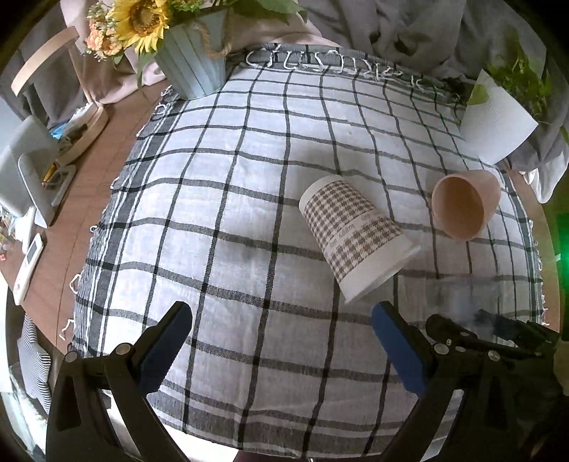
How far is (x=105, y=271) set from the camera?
0.654ft

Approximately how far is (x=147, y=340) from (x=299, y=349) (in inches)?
5.26

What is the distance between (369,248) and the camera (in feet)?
0.450

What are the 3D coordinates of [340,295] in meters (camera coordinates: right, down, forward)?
(0.053, 0.048, 0.187)

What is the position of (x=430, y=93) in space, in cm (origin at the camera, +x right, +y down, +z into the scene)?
(32.9, -32.8, 31.1)

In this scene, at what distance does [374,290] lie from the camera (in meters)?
0.188

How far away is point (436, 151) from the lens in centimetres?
25.6

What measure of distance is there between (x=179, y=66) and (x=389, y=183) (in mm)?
362

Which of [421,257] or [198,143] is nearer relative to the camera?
[421,257]

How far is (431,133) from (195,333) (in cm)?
44.0

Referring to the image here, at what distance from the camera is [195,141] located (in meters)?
0.264

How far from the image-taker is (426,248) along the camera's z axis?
0.200m

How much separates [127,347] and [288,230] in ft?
0.563

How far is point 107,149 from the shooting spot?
29.2 cm

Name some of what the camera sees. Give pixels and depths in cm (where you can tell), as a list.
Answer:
- houndstooth paper cup [353,238]: 14.5 cm
- remote [30,263]
- white plant pot [498,120]
- pink cup [462,204]: 18.3 cm
- wooden table [106,149]: 29.2 cm

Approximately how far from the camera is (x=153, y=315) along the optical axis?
0.598 ft

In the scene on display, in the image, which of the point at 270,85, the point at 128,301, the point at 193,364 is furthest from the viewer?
the point at 270,85

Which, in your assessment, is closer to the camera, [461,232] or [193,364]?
[193,364]
